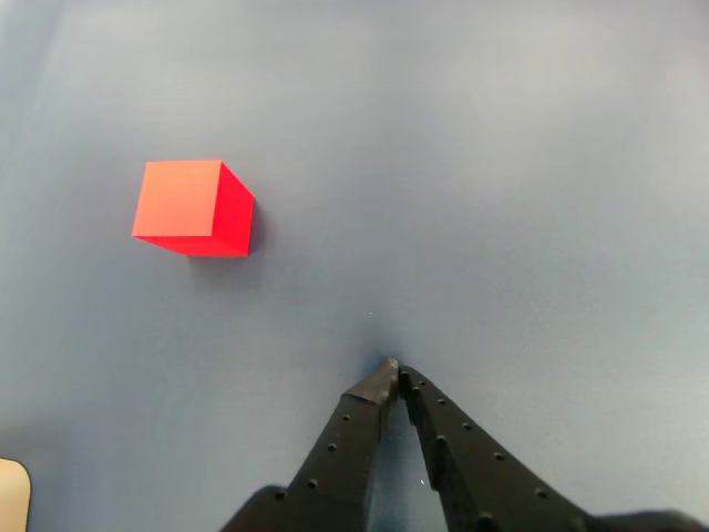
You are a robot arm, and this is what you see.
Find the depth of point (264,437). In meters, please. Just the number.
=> 0.134
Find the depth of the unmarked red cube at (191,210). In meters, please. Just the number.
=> 0.122
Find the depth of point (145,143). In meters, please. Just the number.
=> 0.171
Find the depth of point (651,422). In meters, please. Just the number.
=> 0.124
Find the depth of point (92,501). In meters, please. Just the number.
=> 0.133
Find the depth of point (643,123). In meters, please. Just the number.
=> 0.153
